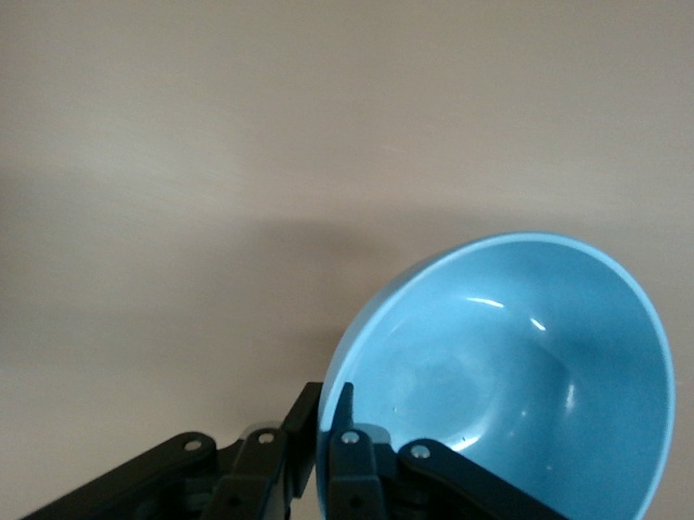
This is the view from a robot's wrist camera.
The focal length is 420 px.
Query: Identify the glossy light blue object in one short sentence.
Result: It is a bowl.
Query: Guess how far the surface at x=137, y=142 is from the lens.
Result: approximately 8.9 inches
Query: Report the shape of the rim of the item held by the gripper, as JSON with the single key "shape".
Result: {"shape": "round"}
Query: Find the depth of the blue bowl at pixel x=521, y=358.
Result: approximately 7.2 inches
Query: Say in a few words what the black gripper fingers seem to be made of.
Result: Black plastic or metal
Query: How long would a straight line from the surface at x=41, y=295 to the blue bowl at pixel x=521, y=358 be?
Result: approximately 10.0 inches
